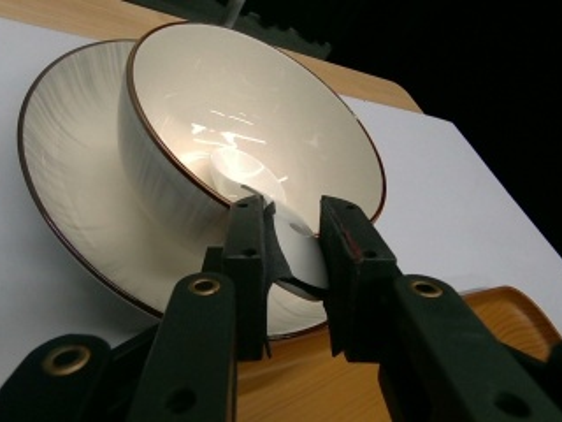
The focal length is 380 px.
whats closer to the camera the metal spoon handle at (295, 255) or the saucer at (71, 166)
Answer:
metal spoon handle
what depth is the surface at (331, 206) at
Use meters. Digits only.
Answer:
0.10
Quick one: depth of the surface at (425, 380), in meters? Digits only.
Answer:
0.05
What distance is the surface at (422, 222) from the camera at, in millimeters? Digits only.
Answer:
337
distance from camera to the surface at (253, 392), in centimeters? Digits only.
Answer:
16
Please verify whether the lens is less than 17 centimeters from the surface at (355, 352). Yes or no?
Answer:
yes
